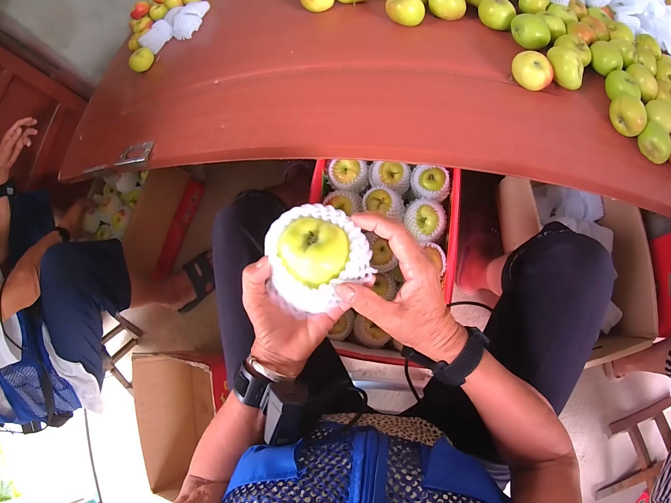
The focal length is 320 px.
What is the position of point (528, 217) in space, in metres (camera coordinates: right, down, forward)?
(0.350, -0.068, 0.496)

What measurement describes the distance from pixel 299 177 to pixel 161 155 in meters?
0.361

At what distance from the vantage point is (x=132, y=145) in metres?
0.509

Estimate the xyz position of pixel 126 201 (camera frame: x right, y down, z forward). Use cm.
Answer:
(-58.1, -15.2, 73.4)

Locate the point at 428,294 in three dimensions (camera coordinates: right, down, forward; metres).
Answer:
(0.077, 0.035, 0.252)

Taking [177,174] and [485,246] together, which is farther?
[177,174]

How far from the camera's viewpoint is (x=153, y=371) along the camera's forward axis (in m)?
0.638

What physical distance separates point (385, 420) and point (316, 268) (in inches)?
8.38

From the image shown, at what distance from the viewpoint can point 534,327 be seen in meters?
0.280

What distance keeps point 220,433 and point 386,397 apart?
0.510m

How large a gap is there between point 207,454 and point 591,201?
851mm

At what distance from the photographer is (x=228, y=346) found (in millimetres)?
408

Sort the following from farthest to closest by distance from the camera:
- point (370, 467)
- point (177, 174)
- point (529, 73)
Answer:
point (177, 174) → point (529, 73) → point (370, 467)

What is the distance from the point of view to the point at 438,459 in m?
0.217

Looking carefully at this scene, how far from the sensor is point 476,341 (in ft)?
0.850

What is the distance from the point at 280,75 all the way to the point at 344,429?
0.518 metres

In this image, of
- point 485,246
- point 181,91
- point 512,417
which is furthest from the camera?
point 485,246

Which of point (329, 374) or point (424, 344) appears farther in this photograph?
point (329, 374)

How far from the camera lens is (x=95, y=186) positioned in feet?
2.489

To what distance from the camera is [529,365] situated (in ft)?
0.902

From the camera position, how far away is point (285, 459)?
0.729 feet

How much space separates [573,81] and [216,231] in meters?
0.562
